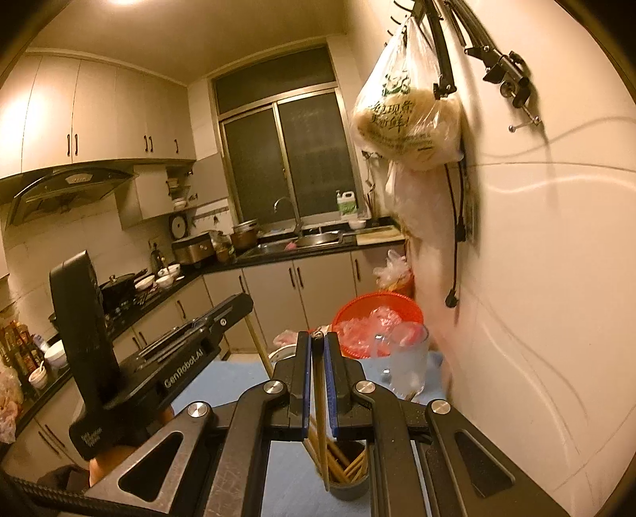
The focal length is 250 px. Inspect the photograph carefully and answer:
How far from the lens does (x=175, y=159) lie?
1.596 meters

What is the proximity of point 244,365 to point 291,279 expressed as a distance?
3.102ft

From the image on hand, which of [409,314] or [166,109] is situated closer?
[409,314]

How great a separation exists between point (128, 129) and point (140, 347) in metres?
1.402

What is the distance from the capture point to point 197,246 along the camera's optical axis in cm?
158.0

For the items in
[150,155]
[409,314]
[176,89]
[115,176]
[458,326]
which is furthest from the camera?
[176,89]

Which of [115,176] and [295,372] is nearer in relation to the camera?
[295,372]

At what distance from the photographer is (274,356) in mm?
980

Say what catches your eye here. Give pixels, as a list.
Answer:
- glass mug (402, 366)
- white wall (536, 317)

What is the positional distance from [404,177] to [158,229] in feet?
6.752

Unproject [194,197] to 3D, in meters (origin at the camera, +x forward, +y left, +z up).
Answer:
(2.007, 1.118, 0.722)

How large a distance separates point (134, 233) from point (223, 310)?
196.5 cm

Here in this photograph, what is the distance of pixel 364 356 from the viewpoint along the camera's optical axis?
0.696 metres

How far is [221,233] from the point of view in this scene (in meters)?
1.952

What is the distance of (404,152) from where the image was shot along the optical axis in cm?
42.2

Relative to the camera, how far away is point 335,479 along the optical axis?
0.846 ft

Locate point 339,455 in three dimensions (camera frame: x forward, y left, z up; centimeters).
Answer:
(28.0, -3.7, -26.2)

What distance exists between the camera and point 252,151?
190.5cm
